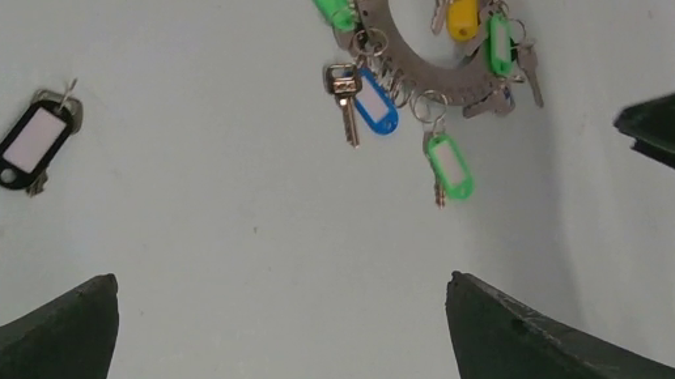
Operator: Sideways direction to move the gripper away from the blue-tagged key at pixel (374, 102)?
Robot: left
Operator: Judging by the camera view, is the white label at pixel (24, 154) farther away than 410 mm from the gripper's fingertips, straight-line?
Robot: Nope
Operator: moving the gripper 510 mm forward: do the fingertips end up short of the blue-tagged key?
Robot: Nope
